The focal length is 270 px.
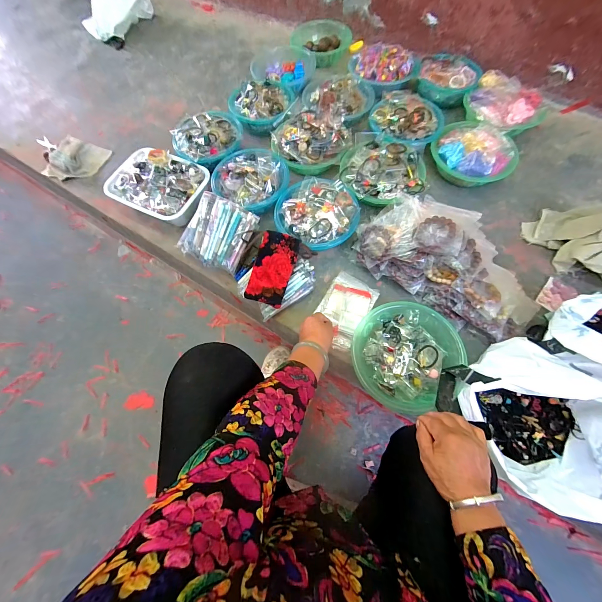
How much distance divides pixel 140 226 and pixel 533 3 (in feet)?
4.520

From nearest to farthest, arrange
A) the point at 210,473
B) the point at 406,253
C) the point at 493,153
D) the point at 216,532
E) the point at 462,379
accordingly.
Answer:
the point at 216,532 < the point at 210,473 < the point at 462,379 < the point at 406,253 < the point at 493,153

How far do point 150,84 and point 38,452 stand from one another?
1405mm

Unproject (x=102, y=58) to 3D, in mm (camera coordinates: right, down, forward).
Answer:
(-886, -1085, 1203)

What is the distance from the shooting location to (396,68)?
3.062 feet

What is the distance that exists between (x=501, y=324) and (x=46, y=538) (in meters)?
1.273

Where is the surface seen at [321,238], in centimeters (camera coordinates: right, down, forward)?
(5.4, -16.3, 70.3)

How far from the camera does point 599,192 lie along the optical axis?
82.0 centimetres

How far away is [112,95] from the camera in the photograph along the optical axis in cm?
111.1

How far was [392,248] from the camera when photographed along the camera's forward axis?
0.670m

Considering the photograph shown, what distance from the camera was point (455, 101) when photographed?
0.903 meters

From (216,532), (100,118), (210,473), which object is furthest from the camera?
(100,118)

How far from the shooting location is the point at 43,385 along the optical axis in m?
0.877

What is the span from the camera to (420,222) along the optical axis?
25.36 inches

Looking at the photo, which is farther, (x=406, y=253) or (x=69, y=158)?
(x=69, y=158)

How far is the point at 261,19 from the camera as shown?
50.61 inches

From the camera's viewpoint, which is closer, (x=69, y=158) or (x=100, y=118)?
(x=69, y=158)

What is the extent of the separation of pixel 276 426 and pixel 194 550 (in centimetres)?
16.9

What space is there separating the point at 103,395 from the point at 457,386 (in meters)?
0.990

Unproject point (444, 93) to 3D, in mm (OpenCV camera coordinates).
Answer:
(491, -709, 921)

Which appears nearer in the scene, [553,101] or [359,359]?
[359,359]

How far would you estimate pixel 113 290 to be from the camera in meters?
0.981

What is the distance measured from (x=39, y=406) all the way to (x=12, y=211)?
0.818 m
